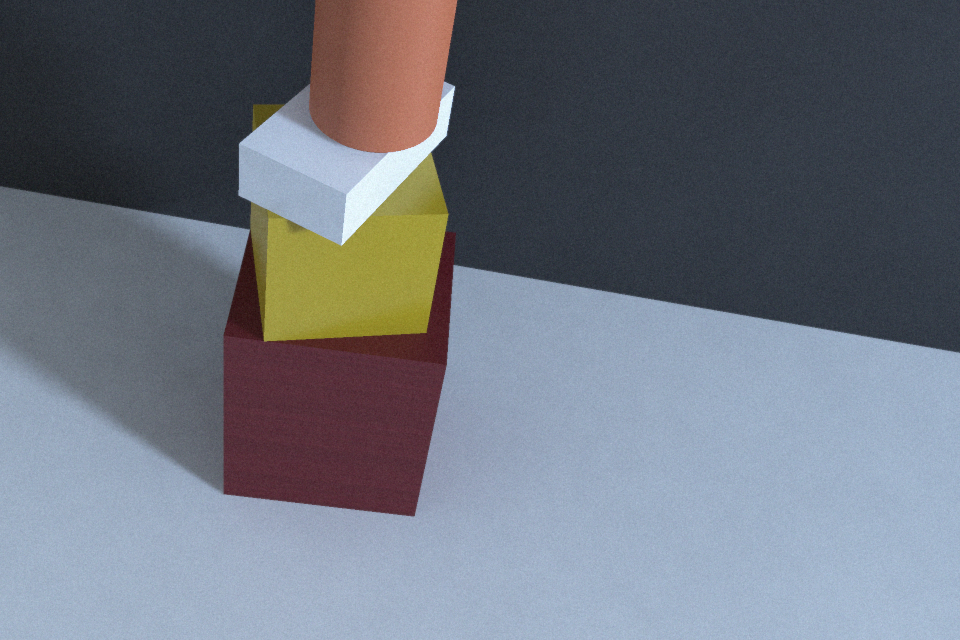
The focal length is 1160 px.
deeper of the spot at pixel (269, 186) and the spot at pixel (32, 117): The spot at pixel (32, 117)
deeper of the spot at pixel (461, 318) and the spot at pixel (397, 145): The spot at pixel (461, 318)
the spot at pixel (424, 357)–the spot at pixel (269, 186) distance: 7.7 cm
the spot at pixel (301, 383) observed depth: 36.7 cm
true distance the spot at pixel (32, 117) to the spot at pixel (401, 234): 22.0 cm
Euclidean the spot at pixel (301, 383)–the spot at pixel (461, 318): 13.4 cm
